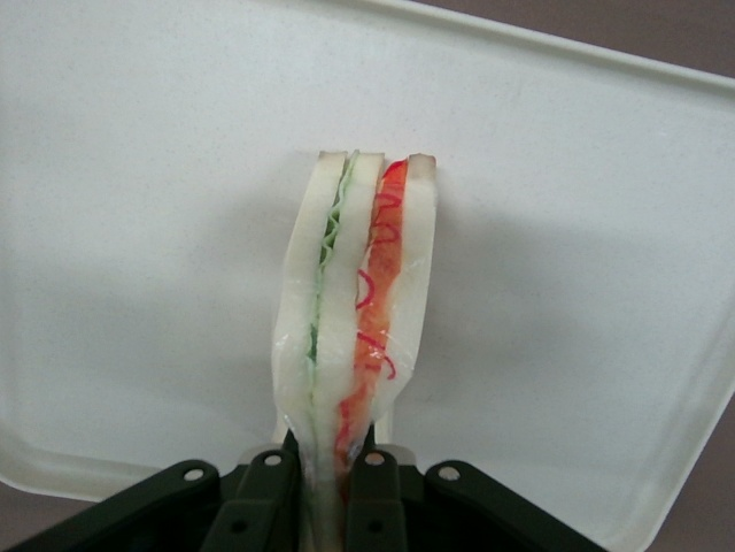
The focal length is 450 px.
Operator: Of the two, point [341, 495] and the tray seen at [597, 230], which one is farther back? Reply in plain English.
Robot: It's the tray seen at [597, 230].
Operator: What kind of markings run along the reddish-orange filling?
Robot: Thin, curly pinkish-red lines run along it.
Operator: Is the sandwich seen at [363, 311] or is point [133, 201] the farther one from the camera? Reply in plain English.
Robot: Point [133, 201] is more distant.
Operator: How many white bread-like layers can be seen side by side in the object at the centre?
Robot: Three layers
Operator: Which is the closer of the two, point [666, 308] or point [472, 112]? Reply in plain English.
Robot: point [472, 112]
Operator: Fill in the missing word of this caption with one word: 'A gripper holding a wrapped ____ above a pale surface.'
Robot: Sandwich
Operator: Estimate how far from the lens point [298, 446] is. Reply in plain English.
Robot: It's 12.6 centimeters away.
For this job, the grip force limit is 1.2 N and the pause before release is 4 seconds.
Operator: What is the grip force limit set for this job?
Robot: The grip force limit is 1.2 N.
